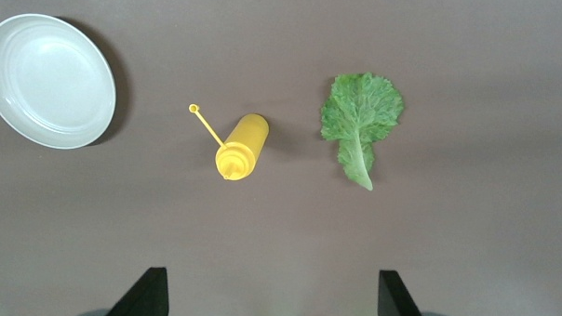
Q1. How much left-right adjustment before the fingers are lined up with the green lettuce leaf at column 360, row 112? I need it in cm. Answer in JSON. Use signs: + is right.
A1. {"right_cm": 10.1}

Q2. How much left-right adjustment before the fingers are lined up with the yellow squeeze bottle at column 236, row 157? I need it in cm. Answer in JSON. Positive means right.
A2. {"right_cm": -5.9}

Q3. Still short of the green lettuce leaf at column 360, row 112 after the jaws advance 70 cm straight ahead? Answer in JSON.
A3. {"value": false}

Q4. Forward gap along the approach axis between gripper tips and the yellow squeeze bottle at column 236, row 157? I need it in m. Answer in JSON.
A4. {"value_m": 0.252}

